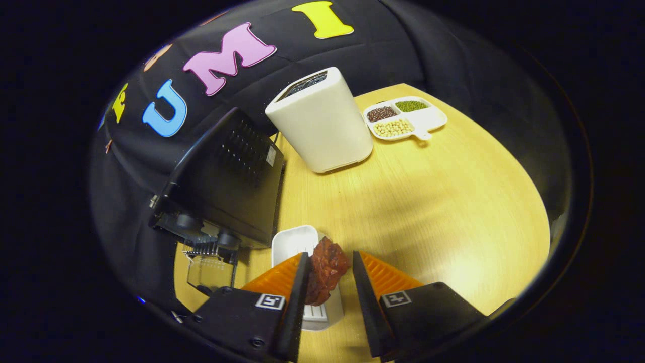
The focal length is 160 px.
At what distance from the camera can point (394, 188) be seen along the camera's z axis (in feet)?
0.745

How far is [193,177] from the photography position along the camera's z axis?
0.151 metres

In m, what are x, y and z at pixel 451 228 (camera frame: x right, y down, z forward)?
(0.150, 0.056, 0.152)

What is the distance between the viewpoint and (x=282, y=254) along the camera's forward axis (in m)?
0.207

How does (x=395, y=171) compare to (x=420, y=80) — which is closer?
(x=395, y=171)

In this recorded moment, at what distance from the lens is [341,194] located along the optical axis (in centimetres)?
26.2

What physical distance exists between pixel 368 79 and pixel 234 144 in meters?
0.615

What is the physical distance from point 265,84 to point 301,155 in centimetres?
49.9

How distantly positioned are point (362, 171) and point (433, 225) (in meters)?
0.156

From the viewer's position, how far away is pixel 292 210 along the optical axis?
286 millimetres

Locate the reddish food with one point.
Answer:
(326, 270)

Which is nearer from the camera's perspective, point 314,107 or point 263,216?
point 314,107

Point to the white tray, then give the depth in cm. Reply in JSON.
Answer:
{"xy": [297, 247], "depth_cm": 21.9}

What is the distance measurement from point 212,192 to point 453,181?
329mm

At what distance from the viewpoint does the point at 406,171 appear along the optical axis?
23.7cm

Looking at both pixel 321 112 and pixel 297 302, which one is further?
pixel 321 112

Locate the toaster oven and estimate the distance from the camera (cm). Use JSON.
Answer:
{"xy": [221, 176], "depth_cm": 19.6}

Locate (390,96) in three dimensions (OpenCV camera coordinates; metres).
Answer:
(0.202, -0.336, 0.419)

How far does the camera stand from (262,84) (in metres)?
0.489

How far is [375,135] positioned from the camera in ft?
0.975
